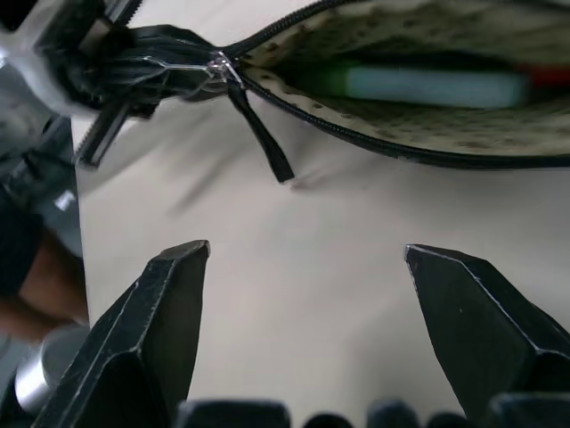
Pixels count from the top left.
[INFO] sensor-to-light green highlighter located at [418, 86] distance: 0.167m.
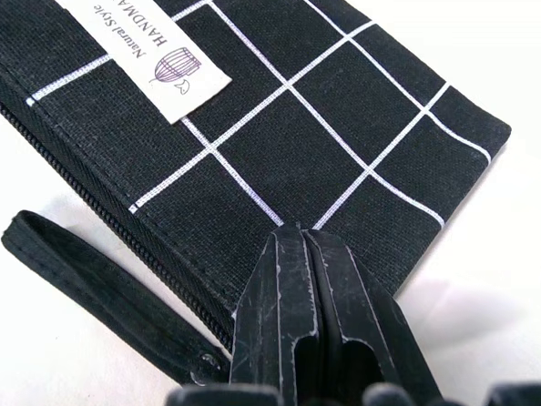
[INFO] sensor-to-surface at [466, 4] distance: 0.186m.
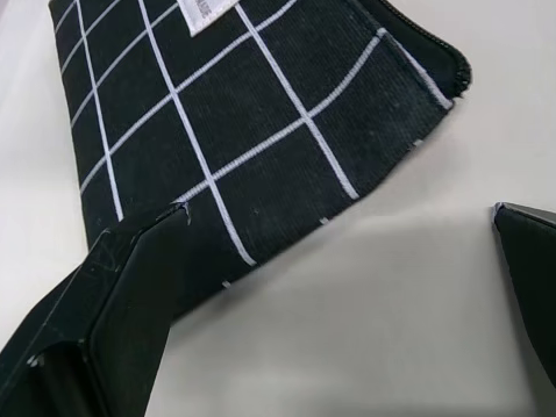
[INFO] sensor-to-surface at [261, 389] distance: 0.120m.
